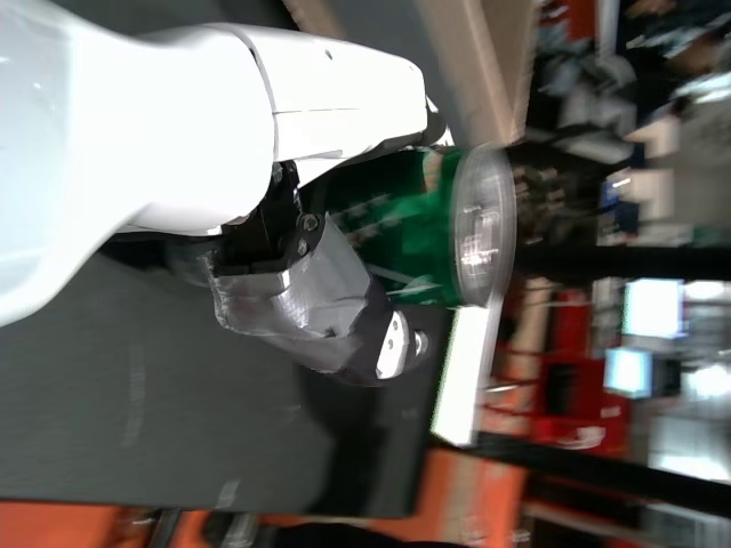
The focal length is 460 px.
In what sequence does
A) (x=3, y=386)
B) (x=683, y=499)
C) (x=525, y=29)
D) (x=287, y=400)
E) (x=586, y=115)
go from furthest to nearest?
(x=586, y=115)
(x=683, y=499)
(x=525, y=29)
(x=287, y=400)
(x=3, y=386)

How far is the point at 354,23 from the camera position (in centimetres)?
23.5

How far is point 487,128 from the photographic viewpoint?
0.904ft

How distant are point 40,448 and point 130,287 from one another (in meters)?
0.063

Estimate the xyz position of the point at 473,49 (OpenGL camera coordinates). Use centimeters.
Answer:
(4.9, 11.4, -22.8)

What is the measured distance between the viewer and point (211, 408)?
218 mm

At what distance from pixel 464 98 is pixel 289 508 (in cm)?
26.5

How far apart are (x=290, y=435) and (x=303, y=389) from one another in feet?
0.090

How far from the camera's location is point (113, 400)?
175 mm

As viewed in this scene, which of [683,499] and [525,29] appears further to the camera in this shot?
[683,499]

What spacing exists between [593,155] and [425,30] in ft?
5.121

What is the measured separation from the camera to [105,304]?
0.171 meters

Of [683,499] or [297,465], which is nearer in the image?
[297,465]

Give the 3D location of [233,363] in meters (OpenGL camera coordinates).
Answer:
(-0.072, -0.045, -0.229)

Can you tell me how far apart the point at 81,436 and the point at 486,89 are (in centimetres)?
24.9

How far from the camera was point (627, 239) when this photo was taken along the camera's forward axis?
3.097 m

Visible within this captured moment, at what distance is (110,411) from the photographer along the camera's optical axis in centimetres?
17.4

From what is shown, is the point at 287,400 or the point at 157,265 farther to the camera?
the point at 287,400

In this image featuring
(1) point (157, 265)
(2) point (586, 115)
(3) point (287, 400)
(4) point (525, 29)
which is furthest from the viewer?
(2) point (586, 115)

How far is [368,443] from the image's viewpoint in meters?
0.353

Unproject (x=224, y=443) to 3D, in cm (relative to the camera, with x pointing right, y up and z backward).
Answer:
(-7.6, -8.5, -22.5)

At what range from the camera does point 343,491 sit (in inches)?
12.75

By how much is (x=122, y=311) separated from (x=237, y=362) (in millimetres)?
68
